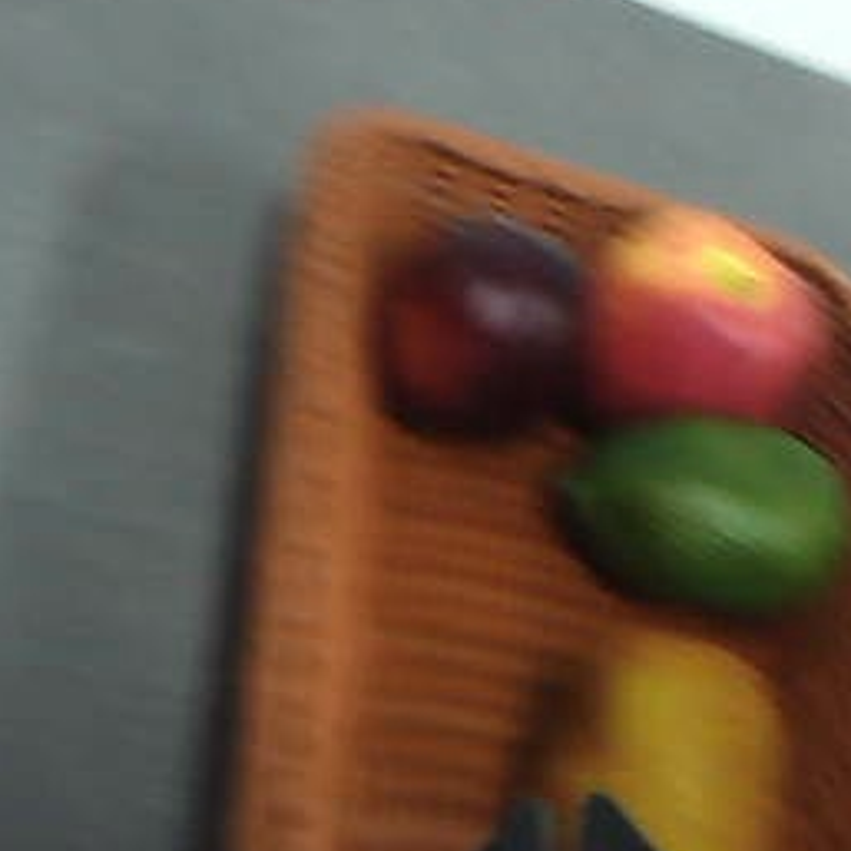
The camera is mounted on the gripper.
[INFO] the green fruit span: 8.2 centimeters
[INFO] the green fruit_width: 5.1 centimeters
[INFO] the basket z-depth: 39.3 centimeters
